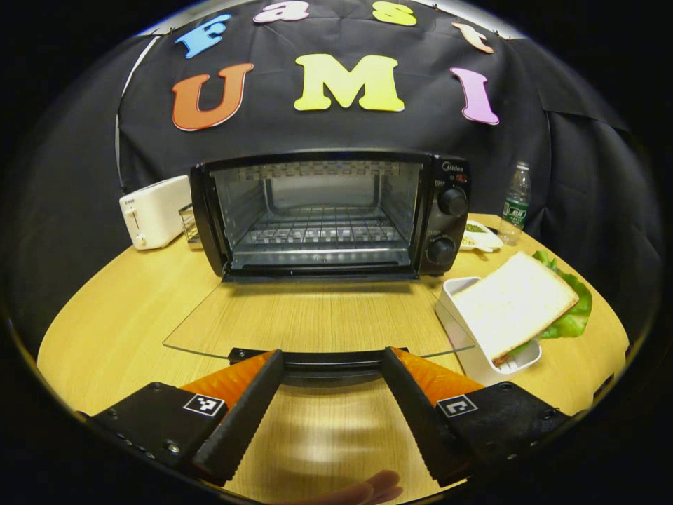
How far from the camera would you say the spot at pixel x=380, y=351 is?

0.150m

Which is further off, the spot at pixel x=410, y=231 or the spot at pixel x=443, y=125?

the spot at pixel x=443, y=125

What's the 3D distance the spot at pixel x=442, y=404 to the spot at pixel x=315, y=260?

0.245m

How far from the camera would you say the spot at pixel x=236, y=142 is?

0.546m

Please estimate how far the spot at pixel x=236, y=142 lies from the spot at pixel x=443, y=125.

0.632m

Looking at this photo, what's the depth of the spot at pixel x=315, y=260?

0.290m

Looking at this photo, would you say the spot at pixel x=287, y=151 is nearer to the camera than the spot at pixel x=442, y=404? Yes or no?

no

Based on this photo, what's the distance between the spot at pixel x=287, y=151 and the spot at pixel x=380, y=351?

0.224m

